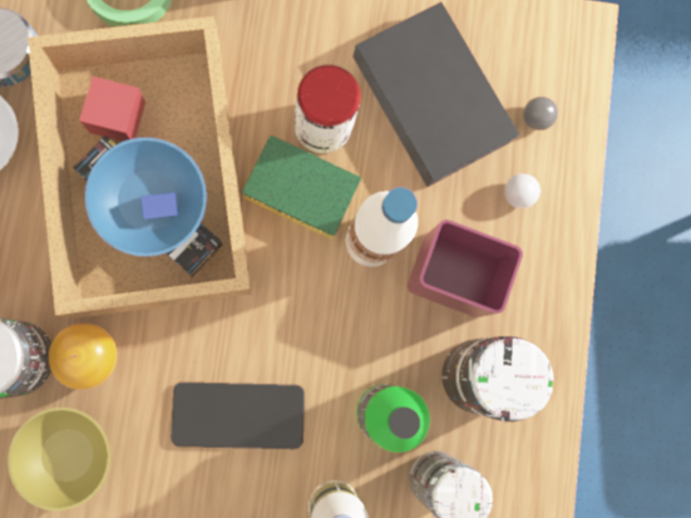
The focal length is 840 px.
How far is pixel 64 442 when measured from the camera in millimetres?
913

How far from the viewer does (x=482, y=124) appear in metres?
0.957

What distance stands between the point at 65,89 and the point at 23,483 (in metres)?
0.438

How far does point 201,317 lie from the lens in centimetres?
94.4

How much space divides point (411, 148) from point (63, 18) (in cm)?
43.4

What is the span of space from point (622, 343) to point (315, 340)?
3.511ft

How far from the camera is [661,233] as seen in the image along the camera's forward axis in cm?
185.2

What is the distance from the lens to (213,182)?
3.152 ft

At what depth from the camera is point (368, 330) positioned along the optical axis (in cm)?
95.8

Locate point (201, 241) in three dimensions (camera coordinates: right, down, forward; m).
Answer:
(-0.157, -0.019, 0.915)

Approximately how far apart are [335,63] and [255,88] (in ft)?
0.327

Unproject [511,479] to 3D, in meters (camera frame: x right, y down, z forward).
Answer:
(0.185, 0.246, 0.951)

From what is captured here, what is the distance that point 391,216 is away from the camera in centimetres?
74.0

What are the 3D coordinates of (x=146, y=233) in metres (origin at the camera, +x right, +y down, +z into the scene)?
(-0.215, -0.027, 0.904)

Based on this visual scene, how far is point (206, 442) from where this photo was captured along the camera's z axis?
921 mm

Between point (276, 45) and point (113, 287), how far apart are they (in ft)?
1.113

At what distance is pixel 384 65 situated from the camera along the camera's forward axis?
95.6 cm
